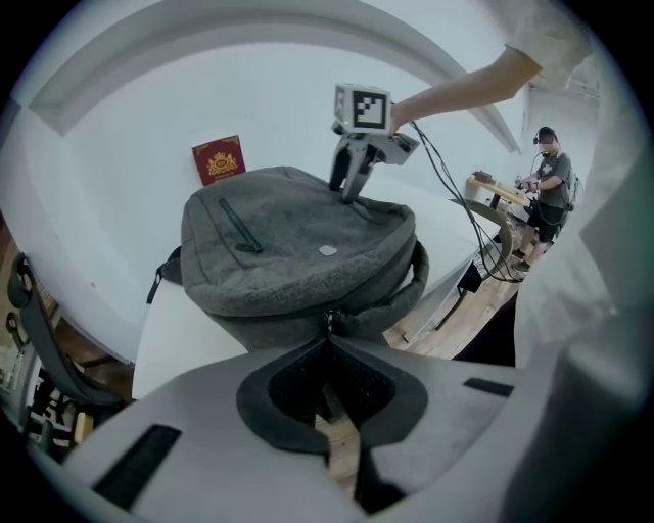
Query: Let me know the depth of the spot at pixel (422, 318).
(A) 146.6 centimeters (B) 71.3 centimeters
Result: B
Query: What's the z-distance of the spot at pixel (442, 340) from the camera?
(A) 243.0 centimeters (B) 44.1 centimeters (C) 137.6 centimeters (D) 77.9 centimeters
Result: D
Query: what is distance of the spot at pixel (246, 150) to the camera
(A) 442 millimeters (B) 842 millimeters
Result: A
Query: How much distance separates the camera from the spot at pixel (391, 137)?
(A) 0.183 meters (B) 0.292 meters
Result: A
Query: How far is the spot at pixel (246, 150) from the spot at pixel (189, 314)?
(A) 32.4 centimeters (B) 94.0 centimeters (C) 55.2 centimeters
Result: C
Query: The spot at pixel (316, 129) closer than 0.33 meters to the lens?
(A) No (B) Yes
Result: A
